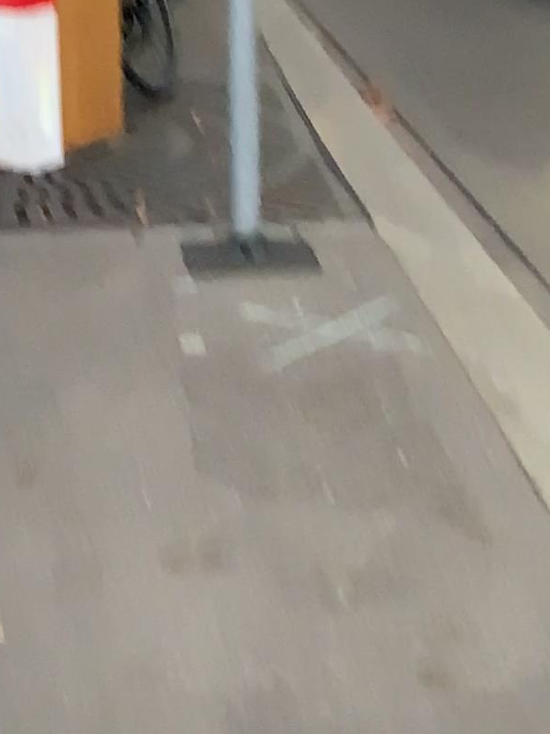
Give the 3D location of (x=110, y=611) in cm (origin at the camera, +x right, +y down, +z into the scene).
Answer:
(-24, 36, 220)

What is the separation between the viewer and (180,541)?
2.40 meters

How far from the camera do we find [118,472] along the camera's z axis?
2.62m

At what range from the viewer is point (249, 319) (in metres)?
3.37

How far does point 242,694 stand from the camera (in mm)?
2016

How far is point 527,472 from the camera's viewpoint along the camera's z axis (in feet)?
8.73

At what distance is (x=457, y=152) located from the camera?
493cm

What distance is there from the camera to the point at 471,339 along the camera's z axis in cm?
331

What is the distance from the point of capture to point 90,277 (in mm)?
3630

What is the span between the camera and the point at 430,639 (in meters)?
2.16
